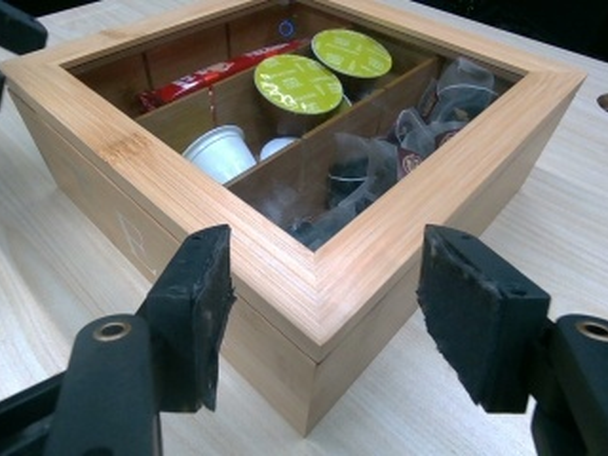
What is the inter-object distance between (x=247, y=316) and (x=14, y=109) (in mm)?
325

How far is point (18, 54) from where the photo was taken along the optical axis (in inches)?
9.37

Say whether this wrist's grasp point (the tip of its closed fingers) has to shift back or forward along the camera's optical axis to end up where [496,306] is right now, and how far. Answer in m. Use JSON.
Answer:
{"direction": "back", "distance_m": 0.044}

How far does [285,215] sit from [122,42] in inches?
5.63

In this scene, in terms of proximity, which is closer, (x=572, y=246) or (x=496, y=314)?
(x=496, y=314)

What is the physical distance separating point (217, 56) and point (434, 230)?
0.263m

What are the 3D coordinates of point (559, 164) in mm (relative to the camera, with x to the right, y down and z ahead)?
(195, -49, 320)

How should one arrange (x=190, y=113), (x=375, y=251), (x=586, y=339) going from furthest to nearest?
1. (x=190, y=113)
2. (x=375, y=251)
3. (x=586, y=339)

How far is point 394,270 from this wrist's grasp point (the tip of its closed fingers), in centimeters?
3.2

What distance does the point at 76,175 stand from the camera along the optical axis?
21.6 cm

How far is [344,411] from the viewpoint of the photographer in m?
0.187

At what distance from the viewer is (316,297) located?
4.89 inches

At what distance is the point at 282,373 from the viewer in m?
0.151

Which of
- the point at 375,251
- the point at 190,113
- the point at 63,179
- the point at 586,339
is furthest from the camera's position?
the point at 63,179

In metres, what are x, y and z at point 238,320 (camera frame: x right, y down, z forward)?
(-0.024, 0.034, 0.153)

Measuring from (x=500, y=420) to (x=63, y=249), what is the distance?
0.249 metres

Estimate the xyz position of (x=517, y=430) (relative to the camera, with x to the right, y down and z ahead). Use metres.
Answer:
(0.095, 0.090, 0.186)

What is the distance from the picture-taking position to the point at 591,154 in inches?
12.97

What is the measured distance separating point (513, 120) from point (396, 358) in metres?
0.127

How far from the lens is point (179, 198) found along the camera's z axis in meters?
0.150

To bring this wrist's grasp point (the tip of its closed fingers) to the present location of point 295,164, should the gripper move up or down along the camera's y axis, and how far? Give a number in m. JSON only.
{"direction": "up", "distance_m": 0.038}

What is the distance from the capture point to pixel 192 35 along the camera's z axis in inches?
11.02

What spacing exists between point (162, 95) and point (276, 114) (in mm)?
79

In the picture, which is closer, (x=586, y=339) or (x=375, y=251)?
(x=586, y=339)

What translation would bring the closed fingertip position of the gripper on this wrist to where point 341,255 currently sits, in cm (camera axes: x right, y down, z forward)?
(0.7, 0.3, 2.3)

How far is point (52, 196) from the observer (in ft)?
0.885
